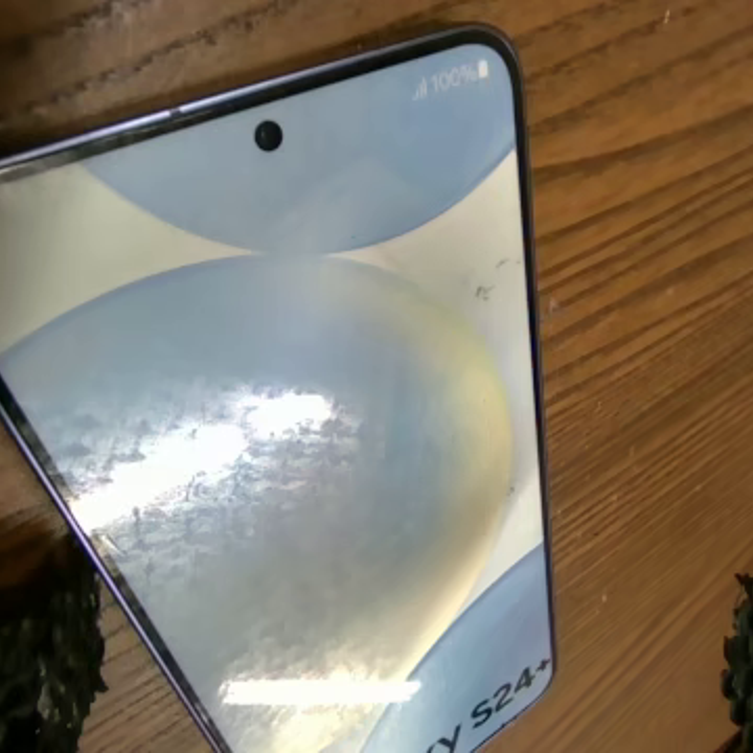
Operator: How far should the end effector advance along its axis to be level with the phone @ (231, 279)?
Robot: 0.010m.
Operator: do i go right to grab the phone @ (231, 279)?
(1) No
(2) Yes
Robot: (1)
